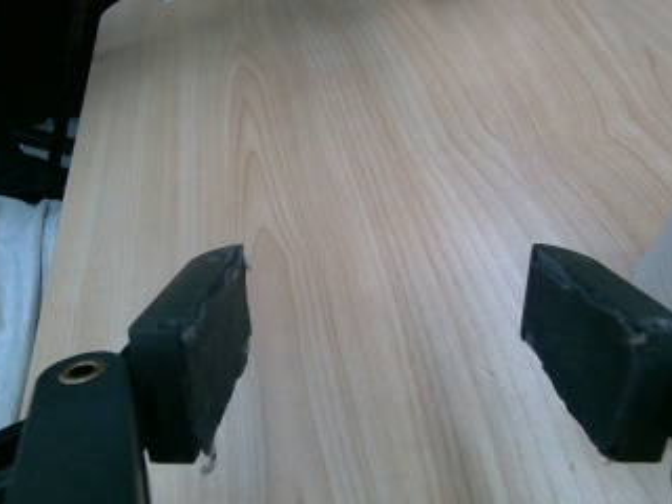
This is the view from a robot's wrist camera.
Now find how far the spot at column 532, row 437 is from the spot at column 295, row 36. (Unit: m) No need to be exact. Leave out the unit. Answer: 0.29
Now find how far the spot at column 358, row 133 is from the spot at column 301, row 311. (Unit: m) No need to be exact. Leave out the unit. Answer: 0.11
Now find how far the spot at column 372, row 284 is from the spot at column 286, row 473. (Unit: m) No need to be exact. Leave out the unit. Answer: 0.08
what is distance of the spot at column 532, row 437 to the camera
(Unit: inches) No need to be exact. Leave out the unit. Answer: 6
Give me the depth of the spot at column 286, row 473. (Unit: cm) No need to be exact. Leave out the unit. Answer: 17
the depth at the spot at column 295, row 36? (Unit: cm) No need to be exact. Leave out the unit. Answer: 32
